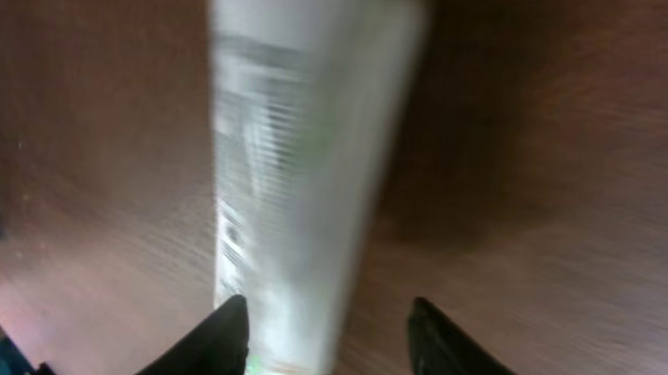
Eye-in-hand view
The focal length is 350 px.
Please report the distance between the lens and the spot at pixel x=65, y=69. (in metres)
0.220 m

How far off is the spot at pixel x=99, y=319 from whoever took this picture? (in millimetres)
307 mm

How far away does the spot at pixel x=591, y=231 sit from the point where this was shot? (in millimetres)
90 mm

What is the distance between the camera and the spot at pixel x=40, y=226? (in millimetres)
329 mm

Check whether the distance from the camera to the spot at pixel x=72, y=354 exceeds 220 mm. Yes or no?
yes

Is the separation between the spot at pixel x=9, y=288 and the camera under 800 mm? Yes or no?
yes

